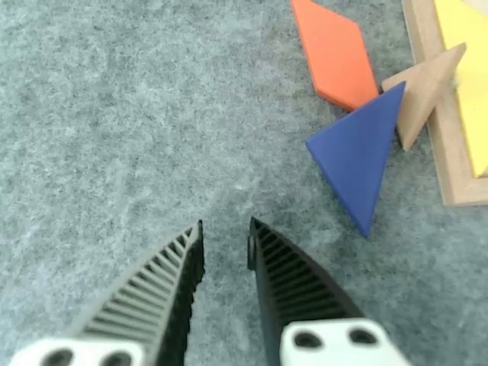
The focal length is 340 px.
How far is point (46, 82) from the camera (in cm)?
17.0
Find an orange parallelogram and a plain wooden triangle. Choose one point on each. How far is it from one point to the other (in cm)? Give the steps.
Orange parallelogram: at (334, 49), depth ≈ 15.6 cm
Plain wooden triangle: at (422, 91), depth ≈ 14.6 cm
Offset across the image ≈ 4.1 cm
Depth offset = 15.6 − 14.6 = 1.0 cm
Distance = √(offset across the image² + depth offset²) = √(4.1² + 1.0²) = 4.2 cm
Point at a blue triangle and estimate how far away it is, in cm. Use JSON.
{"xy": [358, 152], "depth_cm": 14.3}
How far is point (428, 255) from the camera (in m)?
0.145
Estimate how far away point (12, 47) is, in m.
0.174
